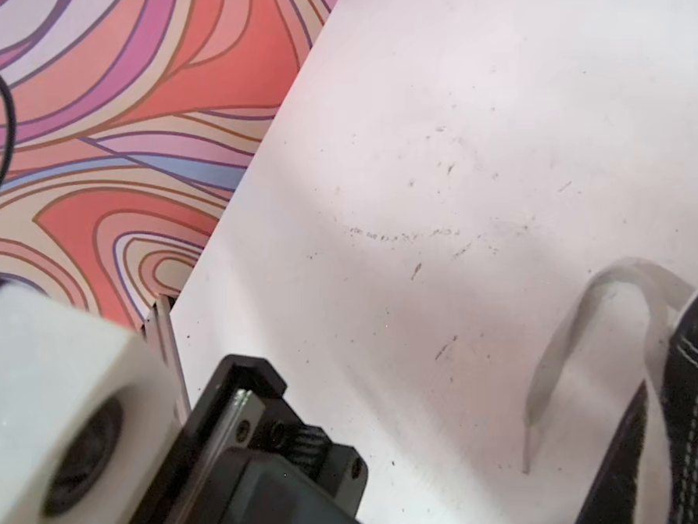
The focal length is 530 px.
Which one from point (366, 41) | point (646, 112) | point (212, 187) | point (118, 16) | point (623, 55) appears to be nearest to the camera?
point (646, 112)

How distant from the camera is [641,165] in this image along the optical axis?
217mm

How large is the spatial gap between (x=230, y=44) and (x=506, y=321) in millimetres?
470

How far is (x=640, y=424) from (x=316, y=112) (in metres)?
0.41

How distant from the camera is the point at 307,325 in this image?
39.5 centimetres

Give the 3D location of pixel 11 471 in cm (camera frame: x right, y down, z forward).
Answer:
(-4.7, 2.8, 8.3)

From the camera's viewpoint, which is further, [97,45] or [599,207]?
[97,45]

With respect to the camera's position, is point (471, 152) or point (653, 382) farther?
point (471, 152)

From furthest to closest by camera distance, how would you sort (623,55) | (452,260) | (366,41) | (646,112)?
(366,41), (452,260), (623,55), (646,112)

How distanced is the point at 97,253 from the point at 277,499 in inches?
22.10

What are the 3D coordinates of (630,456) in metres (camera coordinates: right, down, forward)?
(0.093, 0.060, 0.158)

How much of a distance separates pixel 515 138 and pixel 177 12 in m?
0.42

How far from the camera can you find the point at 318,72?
53.8 cm

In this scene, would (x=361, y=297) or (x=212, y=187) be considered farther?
(x=212, y=187)

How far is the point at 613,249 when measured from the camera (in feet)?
0.70

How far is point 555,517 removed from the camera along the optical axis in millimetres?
198

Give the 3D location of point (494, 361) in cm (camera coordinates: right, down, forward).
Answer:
(7.2, 4.6, 24.8)

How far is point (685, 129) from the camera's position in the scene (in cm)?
20.6

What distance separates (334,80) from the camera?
50.4 cm

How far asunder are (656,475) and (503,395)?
0.307 ft

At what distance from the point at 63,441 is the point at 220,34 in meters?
0.57

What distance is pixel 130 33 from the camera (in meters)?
0.56

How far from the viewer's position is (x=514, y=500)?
0.21 meters
